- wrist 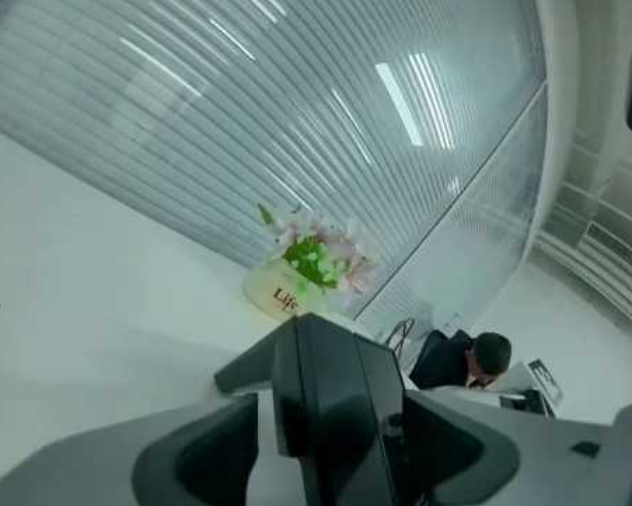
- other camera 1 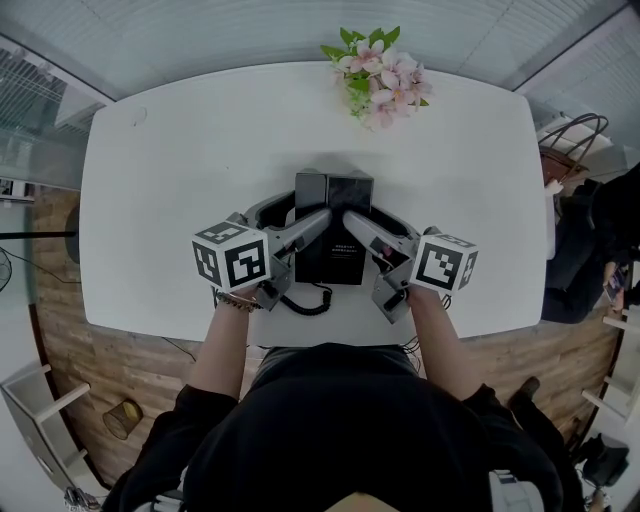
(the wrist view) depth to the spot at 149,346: 0.120m
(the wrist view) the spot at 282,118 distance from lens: 0.340m
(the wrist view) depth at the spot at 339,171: 0.442m
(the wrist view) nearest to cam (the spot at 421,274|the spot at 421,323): the spot at 421,274
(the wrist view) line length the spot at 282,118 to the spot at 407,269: 0.570m
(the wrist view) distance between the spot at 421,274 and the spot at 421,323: 0.389m
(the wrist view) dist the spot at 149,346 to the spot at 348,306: 0.599m
